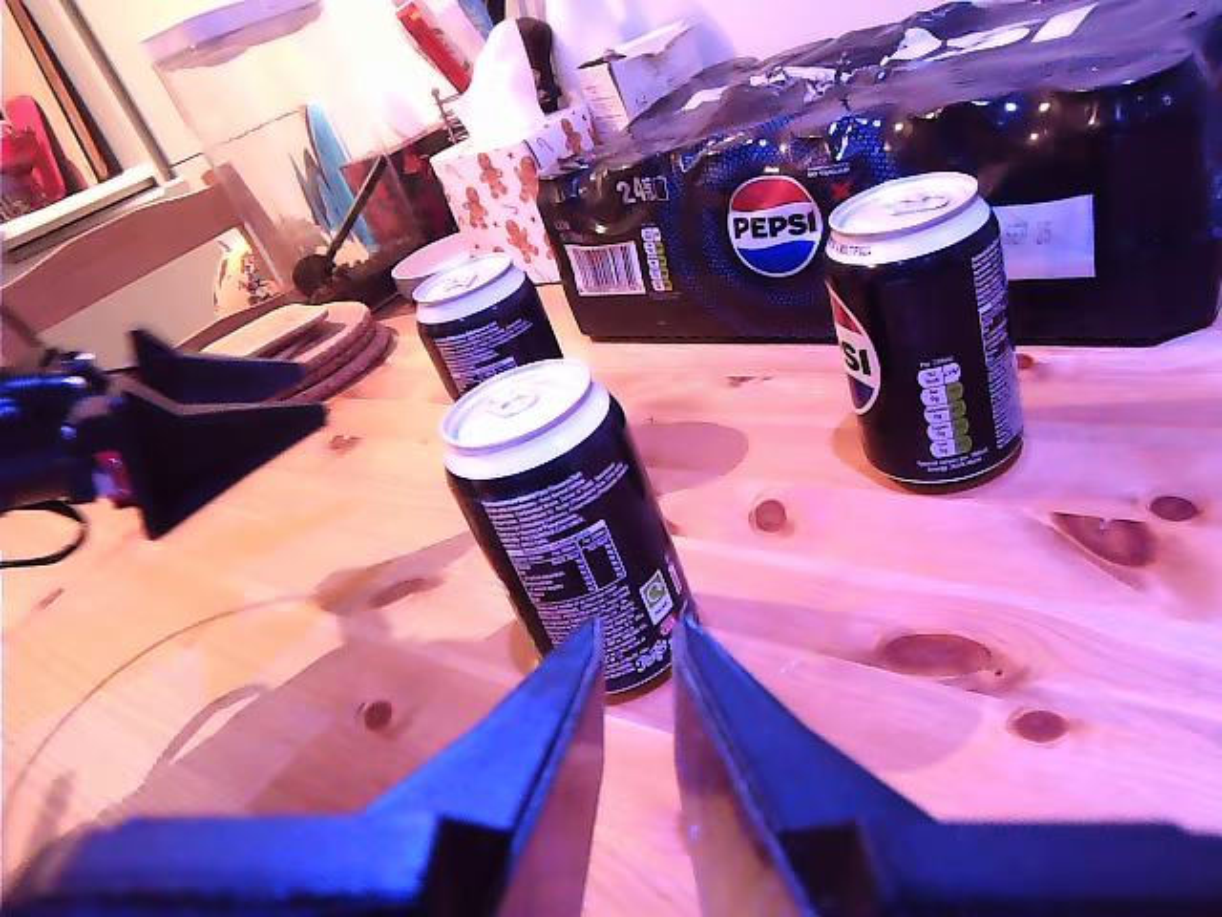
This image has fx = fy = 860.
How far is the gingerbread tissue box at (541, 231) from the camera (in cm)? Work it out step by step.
True size ≈ 11.9 cm
Opposite edges: (512, 144), (557, 280)
Apparent size = sqrt((557 - 512)^2 + (280 - 144)^2) = 143 px
Distance from the camera = focal length * true size / apparent size = 860 * 11.9 / 143 = 71.6 cm
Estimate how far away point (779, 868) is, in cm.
7.5
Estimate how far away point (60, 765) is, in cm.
41.0
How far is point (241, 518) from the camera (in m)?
0.578
